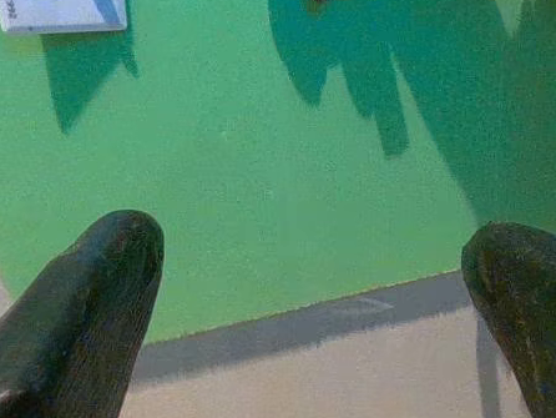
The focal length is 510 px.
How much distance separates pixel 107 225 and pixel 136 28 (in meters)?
0.16

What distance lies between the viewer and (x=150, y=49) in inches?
8.92

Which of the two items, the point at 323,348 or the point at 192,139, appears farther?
the point at 323,348

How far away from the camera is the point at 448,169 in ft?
0.94

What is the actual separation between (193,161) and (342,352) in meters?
0.19

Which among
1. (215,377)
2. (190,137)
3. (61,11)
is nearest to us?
(61,11)

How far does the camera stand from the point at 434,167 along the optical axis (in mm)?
284

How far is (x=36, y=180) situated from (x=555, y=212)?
30.0cm

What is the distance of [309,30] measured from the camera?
0.767 ft

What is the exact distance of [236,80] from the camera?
240 millimetres

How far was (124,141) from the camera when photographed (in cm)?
24.5

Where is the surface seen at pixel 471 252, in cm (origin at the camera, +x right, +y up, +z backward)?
(3.7, -0.8, -9.7)

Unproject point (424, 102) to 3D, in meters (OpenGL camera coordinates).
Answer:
(0.076, 0.055, -0.263)

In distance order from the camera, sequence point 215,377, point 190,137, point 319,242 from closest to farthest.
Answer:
point 190,137, point 319,242, point 215,377

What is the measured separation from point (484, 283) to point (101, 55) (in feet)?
0.63

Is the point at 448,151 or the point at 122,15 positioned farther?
the point at 448,151

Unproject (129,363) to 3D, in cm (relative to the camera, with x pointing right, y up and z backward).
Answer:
(-2.5, -2.6, -8.5)

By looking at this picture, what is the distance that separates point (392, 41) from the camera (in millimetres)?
244

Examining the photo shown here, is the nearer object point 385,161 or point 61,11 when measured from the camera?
point 61,11

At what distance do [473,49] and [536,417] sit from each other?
0.694 ft

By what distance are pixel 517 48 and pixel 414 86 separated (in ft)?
0.19

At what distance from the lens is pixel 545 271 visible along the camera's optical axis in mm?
76

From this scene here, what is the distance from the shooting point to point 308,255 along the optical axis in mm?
298
